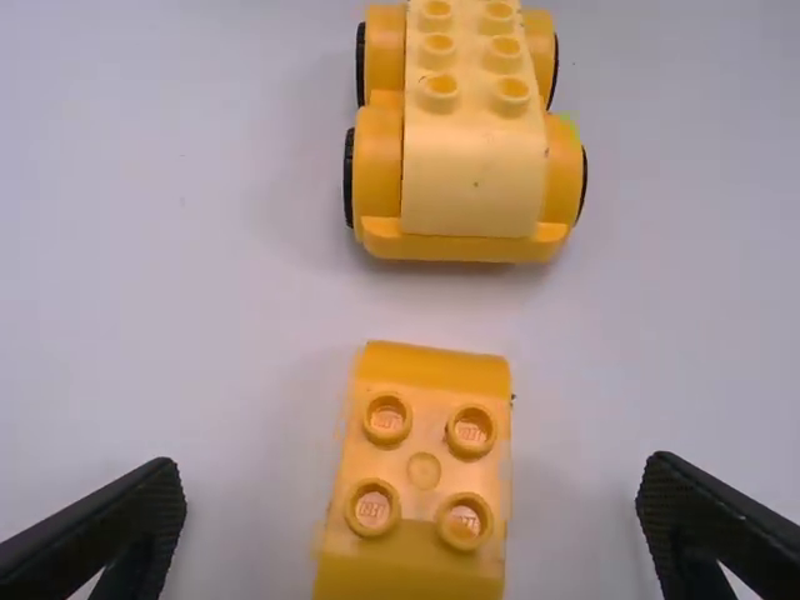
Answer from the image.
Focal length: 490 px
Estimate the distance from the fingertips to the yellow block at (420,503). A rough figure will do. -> 1 centimetre
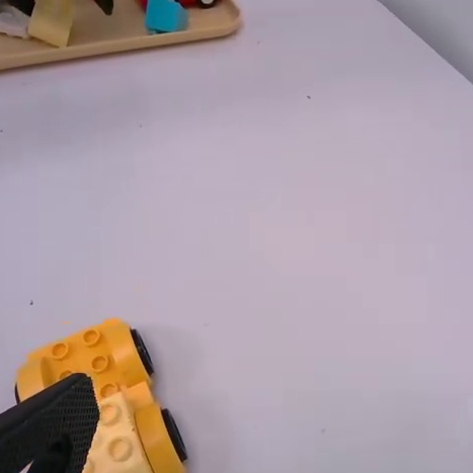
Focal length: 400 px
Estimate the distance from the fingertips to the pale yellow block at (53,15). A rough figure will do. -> 43 centimetres
